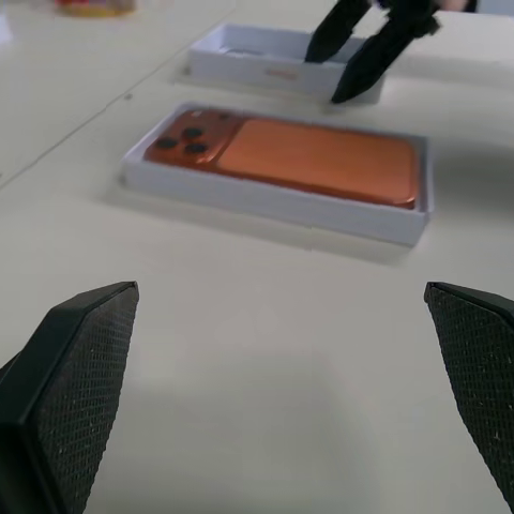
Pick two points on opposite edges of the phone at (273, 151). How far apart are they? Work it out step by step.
True span ≈ 15.5 cm
Opposite edges: (161, 134), (419, 175)
Span in the image = √((419 − 161)² + (175 − 134)²) = 261 px
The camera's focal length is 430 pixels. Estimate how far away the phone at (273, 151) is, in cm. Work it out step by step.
Distance = focal length × true span ÷ span in the image = 430 × 15.5 ÷ 261 = 25.5 cm
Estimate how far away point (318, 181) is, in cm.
23.0
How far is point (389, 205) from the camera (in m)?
0.221
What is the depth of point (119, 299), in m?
0.091
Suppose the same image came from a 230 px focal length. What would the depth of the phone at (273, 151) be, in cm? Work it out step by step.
Distance = focal length × true span ÷ span in the image = 230 × 15.5 ÷ 261 = 13.7 cm
